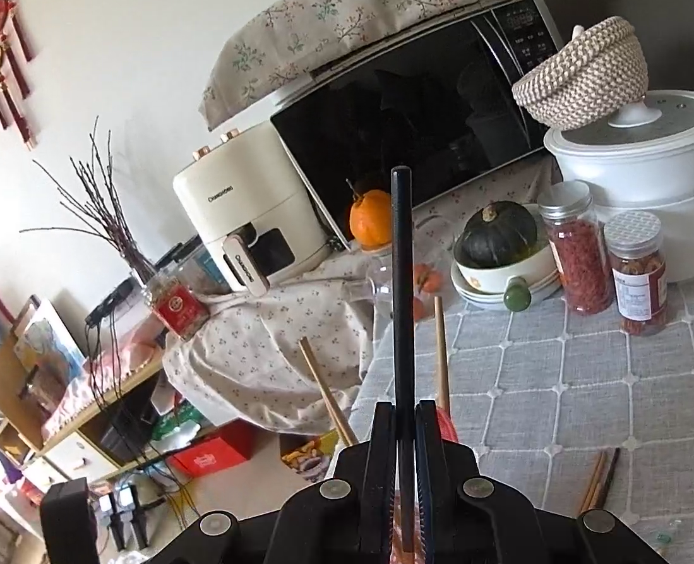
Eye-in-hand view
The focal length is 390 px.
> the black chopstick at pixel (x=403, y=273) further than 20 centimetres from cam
No
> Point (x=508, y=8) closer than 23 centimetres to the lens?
No
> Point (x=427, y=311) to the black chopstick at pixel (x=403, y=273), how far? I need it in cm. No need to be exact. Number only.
47
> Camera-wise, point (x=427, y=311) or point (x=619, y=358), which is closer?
point (x=619, y=358)
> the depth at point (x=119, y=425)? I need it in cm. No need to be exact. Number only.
91
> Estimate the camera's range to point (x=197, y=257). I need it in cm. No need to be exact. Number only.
80
